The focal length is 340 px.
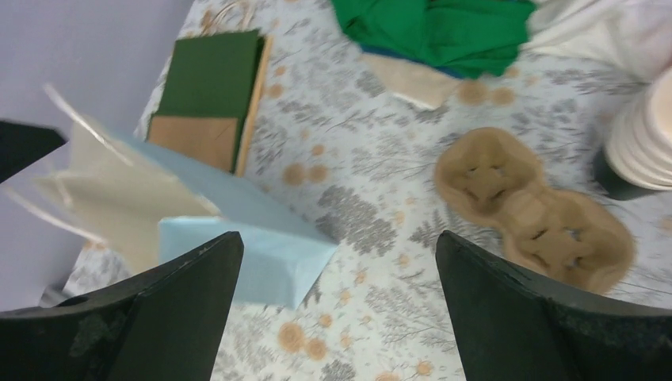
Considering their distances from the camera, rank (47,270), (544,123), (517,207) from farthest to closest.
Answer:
(47,270) > (544,123) > (517,207)

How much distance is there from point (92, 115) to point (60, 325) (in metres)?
0.740

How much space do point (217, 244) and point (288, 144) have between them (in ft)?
1.465

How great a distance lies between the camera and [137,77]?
27.44 inches

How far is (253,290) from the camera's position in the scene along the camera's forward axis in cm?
37.3

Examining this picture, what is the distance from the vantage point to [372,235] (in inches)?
18.86

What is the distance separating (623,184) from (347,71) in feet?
1.295

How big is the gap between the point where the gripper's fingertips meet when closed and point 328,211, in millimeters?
359

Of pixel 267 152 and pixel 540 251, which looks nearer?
pixel 540 251

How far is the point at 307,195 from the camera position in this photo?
0.526 meters

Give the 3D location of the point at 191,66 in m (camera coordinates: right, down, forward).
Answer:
(-0.281, -0.243, 0.647)

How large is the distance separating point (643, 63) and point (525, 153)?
7.14 inches

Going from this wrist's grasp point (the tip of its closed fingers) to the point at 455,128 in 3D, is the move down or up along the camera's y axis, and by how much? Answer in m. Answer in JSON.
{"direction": "up", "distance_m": 0.109}

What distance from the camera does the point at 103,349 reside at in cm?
6.4

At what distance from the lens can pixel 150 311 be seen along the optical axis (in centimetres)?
8.0

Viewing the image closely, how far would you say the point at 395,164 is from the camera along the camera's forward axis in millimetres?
493

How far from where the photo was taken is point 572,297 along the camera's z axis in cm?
7.7

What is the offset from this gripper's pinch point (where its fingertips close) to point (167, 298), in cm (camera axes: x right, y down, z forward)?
(-4.3, 0.8, -6.2)

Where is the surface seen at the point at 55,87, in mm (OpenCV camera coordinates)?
(-484, -182, 577)

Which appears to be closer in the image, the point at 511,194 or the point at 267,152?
the point at 511,194

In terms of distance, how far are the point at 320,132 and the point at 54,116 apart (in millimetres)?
468

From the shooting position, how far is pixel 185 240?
0.881 feet

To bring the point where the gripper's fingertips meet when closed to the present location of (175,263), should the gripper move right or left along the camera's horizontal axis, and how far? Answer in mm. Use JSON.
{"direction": "left", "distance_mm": 50}

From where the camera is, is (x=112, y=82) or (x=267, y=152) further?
(x=112, y=82)

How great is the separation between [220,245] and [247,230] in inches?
7.24

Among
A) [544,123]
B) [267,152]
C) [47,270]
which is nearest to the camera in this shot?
[544,123]

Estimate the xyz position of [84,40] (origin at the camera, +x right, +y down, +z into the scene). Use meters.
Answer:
(-0.449, -0.270, 0.597)
